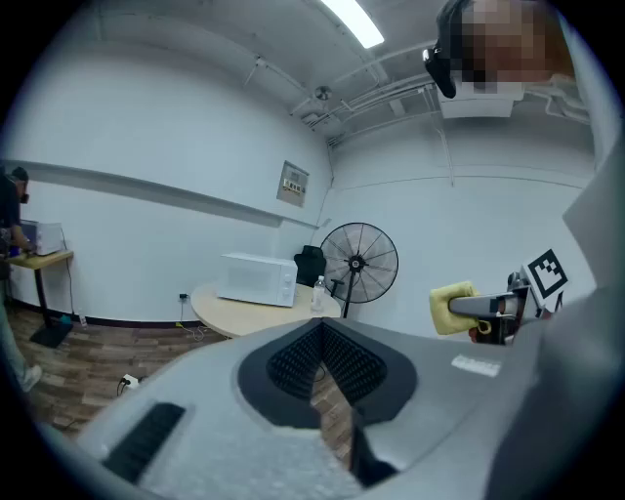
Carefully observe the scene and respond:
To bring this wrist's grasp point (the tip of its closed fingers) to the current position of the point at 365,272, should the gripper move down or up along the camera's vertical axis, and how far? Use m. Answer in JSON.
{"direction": "down", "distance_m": 0.184}

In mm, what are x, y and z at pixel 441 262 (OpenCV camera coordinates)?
(1312, 138, 1265)

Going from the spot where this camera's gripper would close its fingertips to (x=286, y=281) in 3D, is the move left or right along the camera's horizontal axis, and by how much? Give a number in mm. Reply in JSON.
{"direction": "left", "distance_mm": 178}

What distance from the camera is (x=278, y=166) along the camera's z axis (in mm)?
1768

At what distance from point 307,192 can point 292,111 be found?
1.272 m

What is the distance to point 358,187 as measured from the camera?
2.061 meters

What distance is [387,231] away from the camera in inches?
67.68

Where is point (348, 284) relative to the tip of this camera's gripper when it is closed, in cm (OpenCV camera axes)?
(33.5, 32.6, 141.5)

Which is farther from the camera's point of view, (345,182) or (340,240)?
(345,182)

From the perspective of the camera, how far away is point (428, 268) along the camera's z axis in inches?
53.32

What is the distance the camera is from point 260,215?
184.4 centimetres

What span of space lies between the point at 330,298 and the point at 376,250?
62.8cm

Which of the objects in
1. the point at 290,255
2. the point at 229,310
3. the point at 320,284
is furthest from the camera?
the point at 290,255

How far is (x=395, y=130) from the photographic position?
1.680 meters

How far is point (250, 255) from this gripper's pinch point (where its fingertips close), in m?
1.038

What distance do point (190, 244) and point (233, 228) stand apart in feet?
1.705

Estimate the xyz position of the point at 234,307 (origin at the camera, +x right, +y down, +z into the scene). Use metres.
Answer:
(-0.440, 0.317, 0.717)

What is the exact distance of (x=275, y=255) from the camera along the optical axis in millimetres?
1986

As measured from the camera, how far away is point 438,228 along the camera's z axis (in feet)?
4.312

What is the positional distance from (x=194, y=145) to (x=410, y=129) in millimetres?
2673

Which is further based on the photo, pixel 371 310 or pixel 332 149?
pixel 332 149

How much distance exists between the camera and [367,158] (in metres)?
1.983

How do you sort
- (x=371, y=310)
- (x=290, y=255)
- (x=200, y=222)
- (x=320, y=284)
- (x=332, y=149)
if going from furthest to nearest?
(x=332, y=149) → (x=290, y=255) → (x=371, y=310) → (x=200, y=222) → (x=320, y=284)

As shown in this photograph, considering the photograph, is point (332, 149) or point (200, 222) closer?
point (200, 222)

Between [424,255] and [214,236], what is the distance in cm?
233.3

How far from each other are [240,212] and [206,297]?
120.9cm

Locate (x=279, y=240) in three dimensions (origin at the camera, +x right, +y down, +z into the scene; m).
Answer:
(-0.494, -0.113, 1.993)
